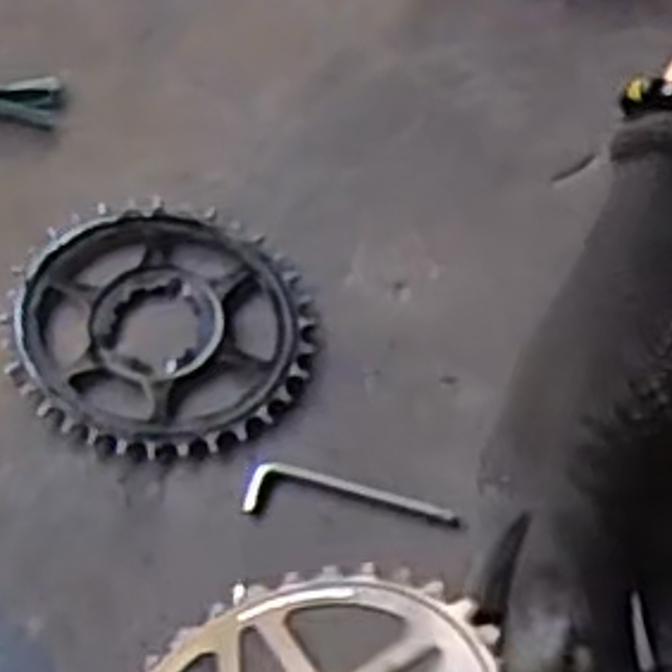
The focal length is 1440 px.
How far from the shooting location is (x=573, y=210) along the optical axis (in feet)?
2.21

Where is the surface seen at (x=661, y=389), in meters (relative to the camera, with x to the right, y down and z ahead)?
(0.074, 0.012, 0.335)

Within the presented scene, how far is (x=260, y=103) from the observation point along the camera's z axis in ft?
2.30

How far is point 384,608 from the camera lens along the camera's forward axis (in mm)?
403

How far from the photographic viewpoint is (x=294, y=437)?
0.60 m

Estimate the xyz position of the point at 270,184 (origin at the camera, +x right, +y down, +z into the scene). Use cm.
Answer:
(-3.1, -7.1, 67.2)

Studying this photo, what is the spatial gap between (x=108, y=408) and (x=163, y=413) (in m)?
0.02

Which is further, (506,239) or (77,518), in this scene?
(506,239)

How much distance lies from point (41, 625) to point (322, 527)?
11.7 centimetres

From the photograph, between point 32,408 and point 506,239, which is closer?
point 32,408

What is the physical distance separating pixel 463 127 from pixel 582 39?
84 millimetres

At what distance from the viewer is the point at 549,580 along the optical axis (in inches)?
12.74

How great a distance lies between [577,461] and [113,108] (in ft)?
1.38

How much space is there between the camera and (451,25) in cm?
72.5

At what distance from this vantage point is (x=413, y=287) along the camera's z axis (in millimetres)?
649

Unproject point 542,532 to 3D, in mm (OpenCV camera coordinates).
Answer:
(46, 44, 328)

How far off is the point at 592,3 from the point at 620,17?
0.053ft

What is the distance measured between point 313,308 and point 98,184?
0.395 feet

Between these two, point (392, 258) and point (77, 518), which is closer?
point (77, 518)

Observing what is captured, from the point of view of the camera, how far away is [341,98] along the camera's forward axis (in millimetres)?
705

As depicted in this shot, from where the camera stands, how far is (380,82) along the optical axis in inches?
27.91
